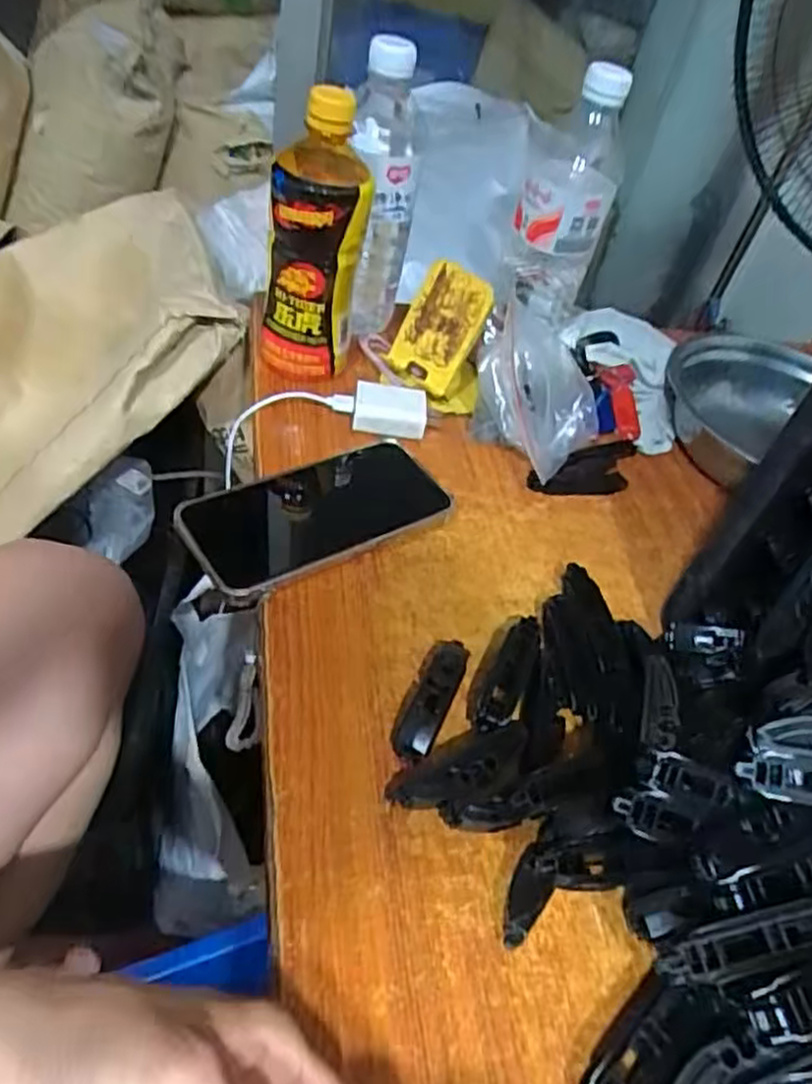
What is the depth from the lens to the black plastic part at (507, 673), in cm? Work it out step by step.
Opposite edges: (526, 616), (481, 730)
Real size across the view ≈ 6.9 cm
Size in pixels = √((526 − 481)² + (730 − 616)²) = 123 px
Focal length ≈ 740 px
Distance from the camera = focal length × real size / size in pixels = 740 × 6.9 / 123 = 41.5 cm
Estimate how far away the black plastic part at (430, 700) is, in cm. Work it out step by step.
Opposite edges: (454, 640), (401, 761)
Real size across the view ≈ 7.0 cm
Size in pixels = √((454 − 401)² + (761 − 640)²) = 132 px
Distance from the camera = focal length × real size / size in pixels = 740 × 7.0 / 132 = 39.2 cm
